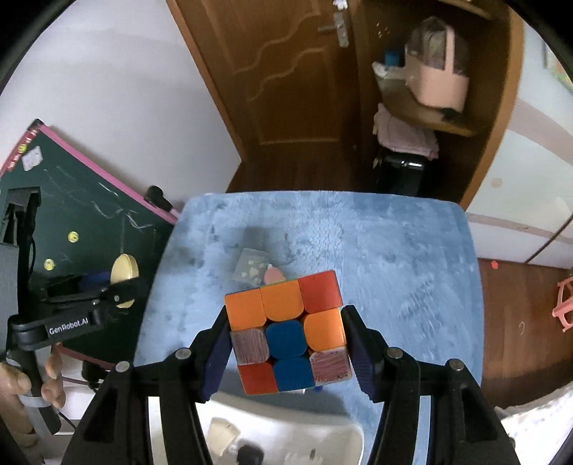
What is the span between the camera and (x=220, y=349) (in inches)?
3.39

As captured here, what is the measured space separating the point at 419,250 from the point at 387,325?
0.14m

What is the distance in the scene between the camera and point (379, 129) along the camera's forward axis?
2.602 feet

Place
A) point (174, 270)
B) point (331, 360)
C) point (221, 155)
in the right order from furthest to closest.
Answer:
point (221, 155)
point (174, 270)
point (331, 360)

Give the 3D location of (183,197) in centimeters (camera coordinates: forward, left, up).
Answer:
(100.9, 54.2, 28.4)

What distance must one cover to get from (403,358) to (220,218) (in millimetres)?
460

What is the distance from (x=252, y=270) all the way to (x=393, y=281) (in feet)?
0.80

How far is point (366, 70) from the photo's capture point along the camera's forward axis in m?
0.73

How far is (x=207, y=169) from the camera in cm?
115.3

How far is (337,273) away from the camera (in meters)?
0.36

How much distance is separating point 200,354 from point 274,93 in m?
1.29

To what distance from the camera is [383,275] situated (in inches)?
13.21

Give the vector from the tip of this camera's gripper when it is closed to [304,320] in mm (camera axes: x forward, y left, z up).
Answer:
(-33, -5, 6)

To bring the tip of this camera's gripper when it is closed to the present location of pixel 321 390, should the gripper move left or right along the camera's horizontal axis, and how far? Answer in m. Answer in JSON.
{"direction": "right", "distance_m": 0.045}

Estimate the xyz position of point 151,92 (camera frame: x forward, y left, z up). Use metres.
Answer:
(0.625, 0.602, 0.698)

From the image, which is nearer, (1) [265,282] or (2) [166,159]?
(1) [265,282]

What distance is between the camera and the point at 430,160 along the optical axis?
749mm

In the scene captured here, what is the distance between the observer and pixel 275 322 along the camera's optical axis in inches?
3.85

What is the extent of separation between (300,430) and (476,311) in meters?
0.34

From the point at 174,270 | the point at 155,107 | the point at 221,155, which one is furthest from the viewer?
the point at 221,155

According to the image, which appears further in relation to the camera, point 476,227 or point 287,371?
point 476,227

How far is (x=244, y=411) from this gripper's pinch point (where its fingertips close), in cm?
18.4

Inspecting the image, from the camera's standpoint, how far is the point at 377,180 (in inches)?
39.47

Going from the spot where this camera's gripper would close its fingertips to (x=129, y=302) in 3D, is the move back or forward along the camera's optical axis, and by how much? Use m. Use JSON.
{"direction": "forward", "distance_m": 0.024}

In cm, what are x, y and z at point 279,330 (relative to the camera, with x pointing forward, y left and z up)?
(9.5, 0.5, -3.5)

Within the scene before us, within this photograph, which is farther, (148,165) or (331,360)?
(148,165)

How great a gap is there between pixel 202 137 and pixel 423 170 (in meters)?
1.14
